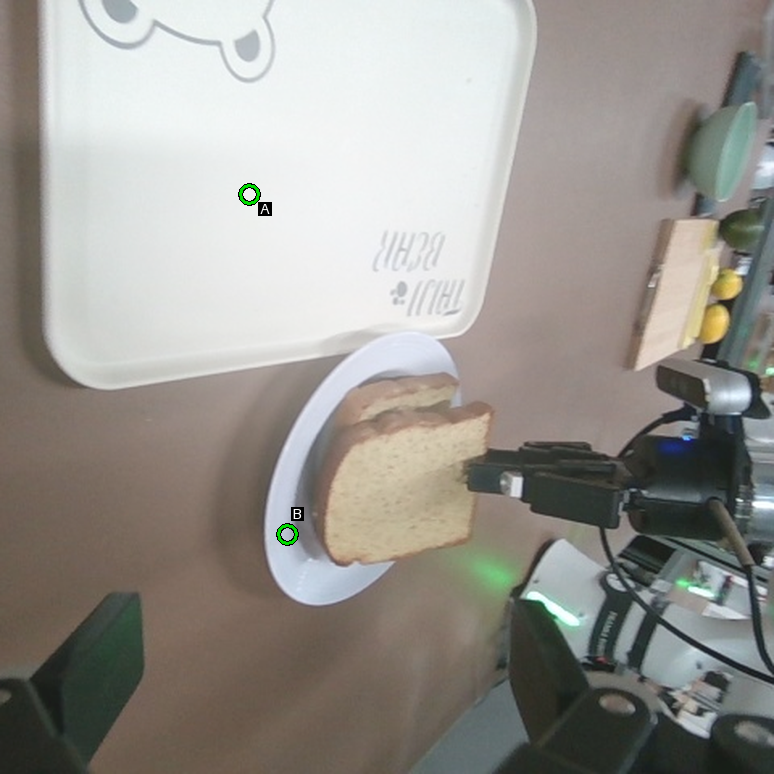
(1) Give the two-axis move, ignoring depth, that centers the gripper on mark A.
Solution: Left by 0.055 meters; up by 0.156 meters.
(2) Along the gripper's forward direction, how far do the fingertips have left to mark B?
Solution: Around 0.254 meters.
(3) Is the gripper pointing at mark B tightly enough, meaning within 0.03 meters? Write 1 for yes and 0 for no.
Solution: 0
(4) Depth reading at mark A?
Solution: Around 0.345 meters.
